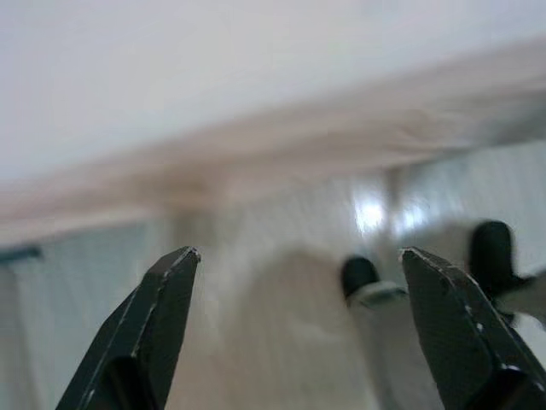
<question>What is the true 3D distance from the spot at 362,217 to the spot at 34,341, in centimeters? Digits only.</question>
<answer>79.1</answer>
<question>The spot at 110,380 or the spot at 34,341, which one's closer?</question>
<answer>spot at 110,380</answer>
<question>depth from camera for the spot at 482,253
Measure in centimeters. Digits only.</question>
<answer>60.5</answer>
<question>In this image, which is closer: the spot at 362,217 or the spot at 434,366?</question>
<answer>spot at 434,366</answer>
